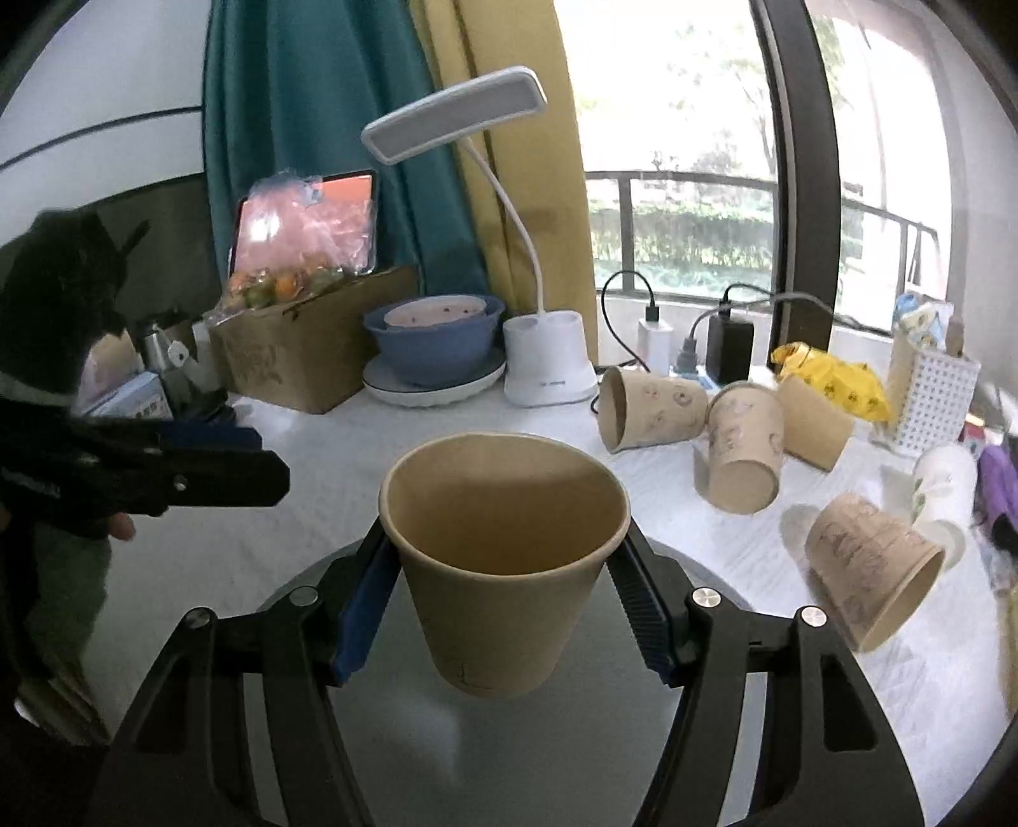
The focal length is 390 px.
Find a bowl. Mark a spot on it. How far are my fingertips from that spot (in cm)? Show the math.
Where the fingertips would meet: pixel (508, 524), depth: about 12.9 cm
Bowl: pixel (439, 354), depth: about 39.0 cm
Forward = object depth - fingertip depth = 39.0 - 12.9 = 26.1 cm
Right of the fingertips: about -6.7 cm
Down from the fingertips: about -10.0 cm
Total distance = sqrt(forward^2 + right^2 + down^2) = sqrt(26.1^2 + (-6.7)^2 + (-10.0)^2) = 28.7 cm
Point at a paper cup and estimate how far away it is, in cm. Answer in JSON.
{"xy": [503, 529], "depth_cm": 14.1}
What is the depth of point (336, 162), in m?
0.476
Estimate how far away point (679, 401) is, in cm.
28.7
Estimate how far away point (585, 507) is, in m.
0.122
